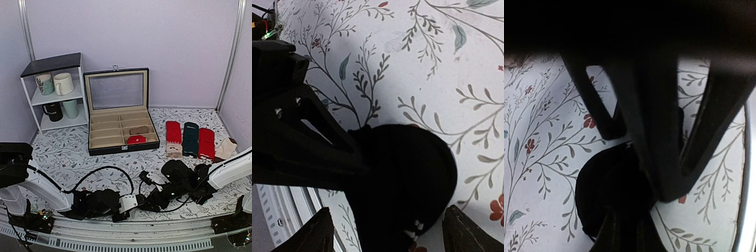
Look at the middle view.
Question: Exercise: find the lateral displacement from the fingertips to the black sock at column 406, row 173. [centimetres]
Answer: Right by 1.1cm.

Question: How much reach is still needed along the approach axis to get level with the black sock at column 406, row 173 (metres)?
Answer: About 0.020m.

